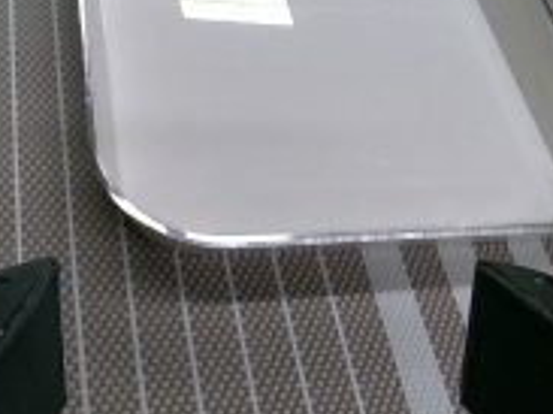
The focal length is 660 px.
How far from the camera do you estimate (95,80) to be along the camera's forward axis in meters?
0.183

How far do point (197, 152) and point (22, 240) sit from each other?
0.054 meters

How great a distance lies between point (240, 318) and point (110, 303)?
3.2cm

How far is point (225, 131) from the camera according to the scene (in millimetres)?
189

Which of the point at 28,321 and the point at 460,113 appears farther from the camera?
the point at 460,113

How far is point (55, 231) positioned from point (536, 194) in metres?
0.141

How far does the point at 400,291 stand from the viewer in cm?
17.7

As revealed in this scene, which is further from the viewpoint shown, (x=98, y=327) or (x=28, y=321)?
(x=98, y=327)

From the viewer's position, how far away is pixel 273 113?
0.645 ft

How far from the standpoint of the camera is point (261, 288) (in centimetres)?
16.7

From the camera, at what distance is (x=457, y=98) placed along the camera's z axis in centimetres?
22.0

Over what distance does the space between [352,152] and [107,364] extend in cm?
9.5

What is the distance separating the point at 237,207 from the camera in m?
0.176

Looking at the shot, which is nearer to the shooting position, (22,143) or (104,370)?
(104,370)

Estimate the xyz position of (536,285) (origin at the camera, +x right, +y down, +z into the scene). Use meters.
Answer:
(0.033, 0.010, 0.086)

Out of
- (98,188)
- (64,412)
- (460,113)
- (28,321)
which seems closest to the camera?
(28,321)

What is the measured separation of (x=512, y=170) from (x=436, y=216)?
0.034 m

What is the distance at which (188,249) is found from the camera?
0.167 m

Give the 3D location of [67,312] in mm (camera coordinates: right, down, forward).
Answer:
(-50, 25, 150)

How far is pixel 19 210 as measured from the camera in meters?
0.161

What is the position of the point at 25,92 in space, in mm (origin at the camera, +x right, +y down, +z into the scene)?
(-71, -32, 180)

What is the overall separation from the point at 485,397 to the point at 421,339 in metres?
0.083

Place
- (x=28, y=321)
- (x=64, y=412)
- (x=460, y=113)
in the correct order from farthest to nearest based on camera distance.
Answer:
(x=460, y=113) → (x=64, y=412) → (x=28, y=321)
